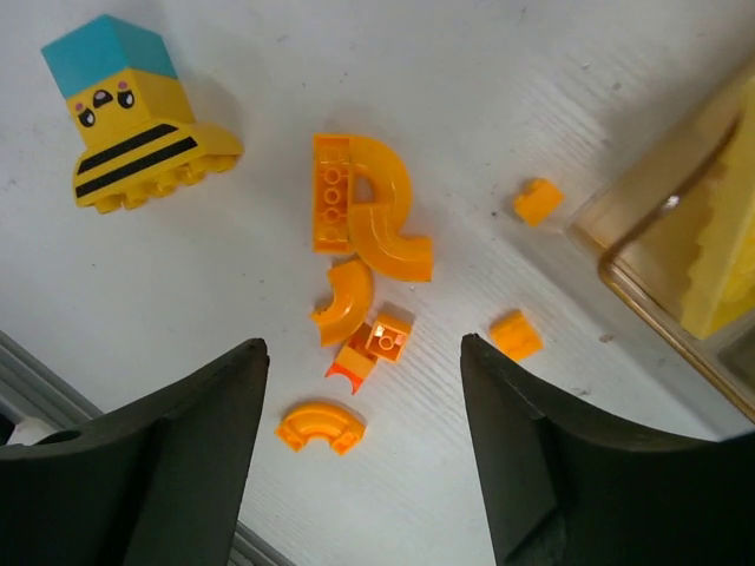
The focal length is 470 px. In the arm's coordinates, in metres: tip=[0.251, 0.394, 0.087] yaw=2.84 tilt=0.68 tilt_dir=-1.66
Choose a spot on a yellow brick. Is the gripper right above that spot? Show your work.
Yellow brick: at (726, 260)
Where the gripper would land: (391, 301)
Error right in the picture ≈ 0.111 m
Error up in the picture ≈ 0.027 m
Picture right, in the arm's axes = (cos(yaw), sin(yaw)) = (cos(2.84), sin(2.84)) = (-0.955, 0.297)
Picture up, in the arm's axes = (-sin(yaw), cos(yaw)) = (-0.297, -0.955)
Move = error right × picture right + error up × picture up = 0.111 × (-0.955, 0.297) + 0.027 × (-0.297, -0.955) = (-0.114, 0.007) m
Target = tip + move = (0.251, 0.394) + (-0.114, 0.007) = (0.137, 0.401) m
Distance to move = √((-0.114)² + 0.007²) = 0.114 m
Lined up (within 0.02 m)? 0.114 ≥ 0.02, so no
